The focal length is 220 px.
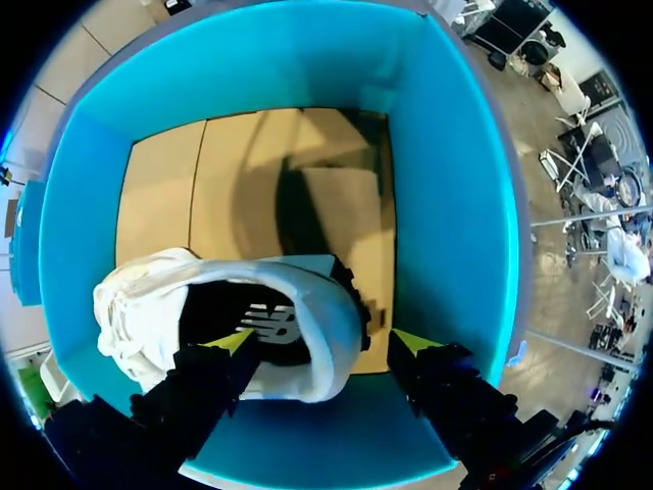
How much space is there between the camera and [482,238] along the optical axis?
0.081 metres

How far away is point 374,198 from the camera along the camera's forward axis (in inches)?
7.84

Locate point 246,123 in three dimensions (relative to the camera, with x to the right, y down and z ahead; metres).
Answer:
(-0.088, -0.142, 0.200)

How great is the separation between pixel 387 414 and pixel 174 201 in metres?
0.287

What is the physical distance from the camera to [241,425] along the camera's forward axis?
10.3 centimetres

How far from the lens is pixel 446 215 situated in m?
0.113

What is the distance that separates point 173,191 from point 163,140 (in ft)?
0.287

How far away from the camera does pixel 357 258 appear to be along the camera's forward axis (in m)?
0.196

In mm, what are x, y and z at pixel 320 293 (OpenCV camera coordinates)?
(-2, 21, 103)

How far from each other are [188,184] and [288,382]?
0.217m

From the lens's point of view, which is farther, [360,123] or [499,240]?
[360,123]

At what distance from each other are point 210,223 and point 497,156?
0.756ft

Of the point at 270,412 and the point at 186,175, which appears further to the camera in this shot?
the point at 186,175

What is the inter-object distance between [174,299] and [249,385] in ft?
0.221

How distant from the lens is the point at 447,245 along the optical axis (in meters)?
0.113

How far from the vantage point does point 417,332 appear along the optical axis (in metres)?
0.145

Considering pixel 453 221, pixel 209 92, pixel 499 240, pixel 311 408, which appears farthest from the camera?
pixel 209 92

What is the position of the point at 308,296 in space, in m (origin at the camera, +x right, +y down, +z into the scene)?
(-0.007, 0.021, 0.095)

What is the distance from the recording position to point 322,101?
0.191m

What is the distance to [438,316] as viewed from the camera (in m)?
0.118

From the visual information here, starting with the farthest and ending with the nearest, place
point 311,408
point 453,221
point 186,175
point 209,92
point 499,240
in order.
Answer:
point 186,175, point 209,92, point 311,408, point 453,221, point 499,240

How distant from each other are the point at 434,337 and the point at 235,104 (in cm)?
28.3

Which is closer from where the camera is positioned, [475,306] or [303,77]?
[475,306]
